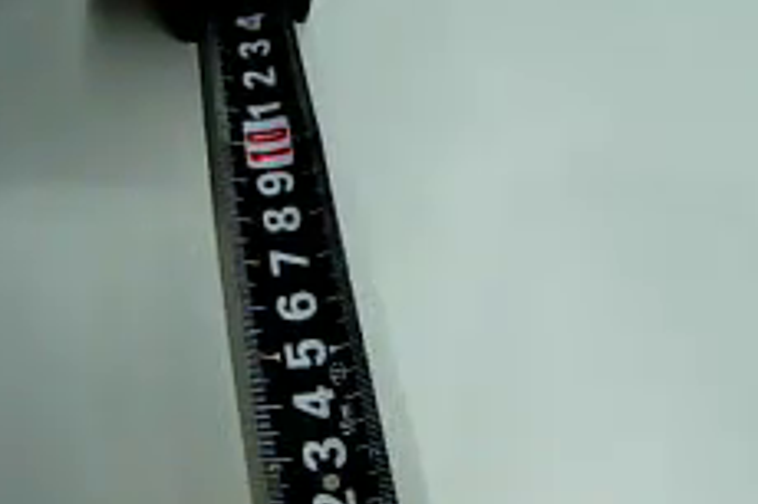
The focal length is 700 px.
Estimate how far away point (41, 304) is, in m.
0.152
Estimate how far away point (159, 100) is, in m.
0.176
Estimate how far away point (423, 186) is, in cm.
16.2
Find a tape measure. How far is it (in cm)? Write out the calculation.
Location: (308, 406)
Opposite edges: (231, 334), (354, 308)
Apparent span = √((354 - 231)² + (334 - 308)²) = 126 px
True span ≈ 2.3 cm
Distance from the camera = focal length × true span / apparent span = 700 × 2.3 / 126 = 12.8 cm
